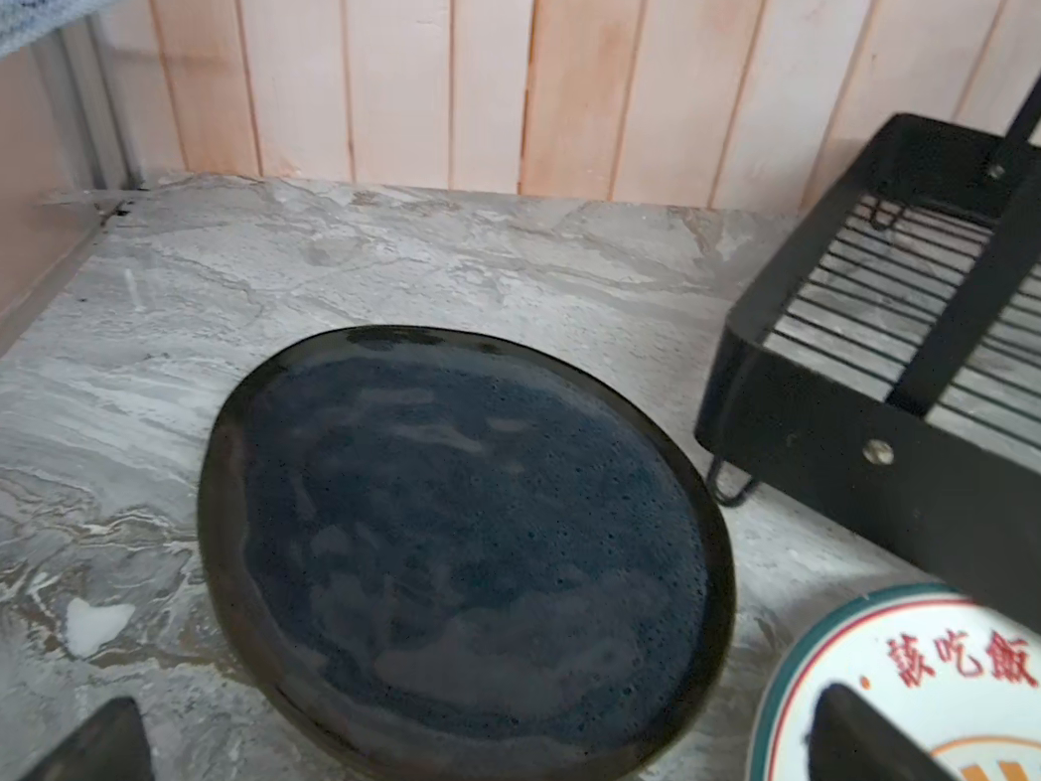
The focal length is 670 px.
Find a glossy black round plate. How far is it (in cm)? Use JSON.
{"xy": [463, 554], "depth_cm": 22.7}
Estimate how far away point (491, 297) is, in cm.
36.1
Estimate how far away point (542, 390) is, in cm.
28.5
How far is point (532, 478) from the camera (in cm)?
25.4
